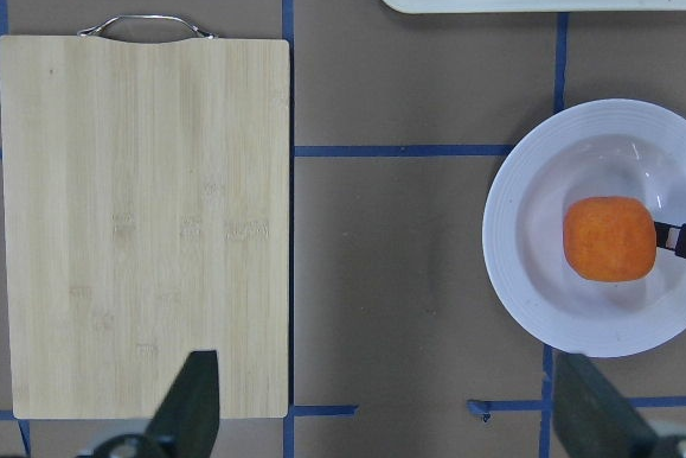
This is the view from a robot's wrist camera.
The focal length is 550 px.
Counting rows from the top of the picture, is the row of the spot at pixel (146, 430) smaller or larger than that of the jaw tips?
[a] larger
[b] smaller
a
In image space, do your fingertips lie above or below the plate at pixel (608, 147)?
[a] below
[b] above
a
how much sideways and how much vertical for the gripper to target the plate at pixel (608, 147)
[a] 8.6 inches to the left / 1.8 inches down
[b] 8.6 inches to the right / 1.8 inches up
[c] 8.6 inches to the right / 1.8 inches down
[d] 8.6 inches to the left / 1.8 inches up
b
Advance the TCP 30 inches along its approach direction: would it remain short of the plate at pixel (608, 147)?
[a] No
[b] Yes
a
